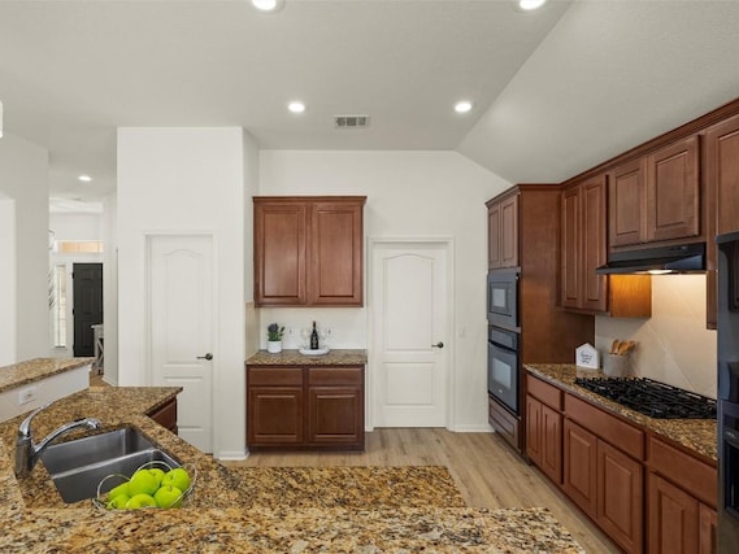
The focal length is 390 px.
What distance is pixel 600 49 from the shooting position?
7.26ft

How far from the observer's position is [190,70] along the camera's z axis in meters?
2.67

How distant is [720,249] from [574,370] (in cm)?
215

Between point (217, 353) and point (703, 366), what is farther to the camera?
point (217, 353)

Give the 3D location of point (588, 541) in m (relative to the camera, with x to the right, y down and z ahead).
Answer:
(1.40, 1.69, 2.56)

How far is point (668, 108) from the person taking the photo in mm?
2342

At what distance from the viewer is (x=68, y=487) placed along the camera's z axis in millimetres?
1664

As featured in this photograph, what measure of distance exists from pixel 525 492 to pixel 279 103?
3690 mm

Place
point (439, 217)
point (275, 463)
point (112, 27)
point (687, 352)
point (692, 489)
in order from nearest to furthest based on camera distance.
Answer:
1. point (692, 489)
2. point (112, 27)
3. point (687, 352)
4. point (275, 463)
5. point (439, 217)

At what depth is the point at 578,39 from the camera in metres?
2.23

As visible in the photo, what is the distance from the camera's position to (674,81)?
216 cm

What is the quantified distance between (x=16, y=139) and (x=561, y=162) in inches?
206

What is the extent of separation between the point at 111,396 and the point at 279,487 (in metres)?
1.51

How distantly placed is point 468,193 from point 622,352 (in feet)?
7.17

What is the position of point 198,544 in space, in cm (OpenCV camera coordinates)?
(-30, 47, 69)

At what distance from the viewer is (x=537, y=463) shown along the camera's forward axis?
11.1 feet

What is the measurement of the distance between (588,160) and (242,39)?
2725 mm

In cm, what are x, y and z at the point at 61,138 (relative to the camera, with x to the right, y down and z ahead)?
(-310, -140, 386)

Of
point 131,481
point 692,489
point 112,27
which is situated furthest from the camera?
point 112,27

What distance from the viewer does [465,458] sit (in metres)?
3.73

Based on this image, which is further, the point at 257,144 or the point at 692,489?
the point at 257,144

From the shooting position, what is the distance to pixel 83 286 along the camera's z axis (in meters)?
7.43
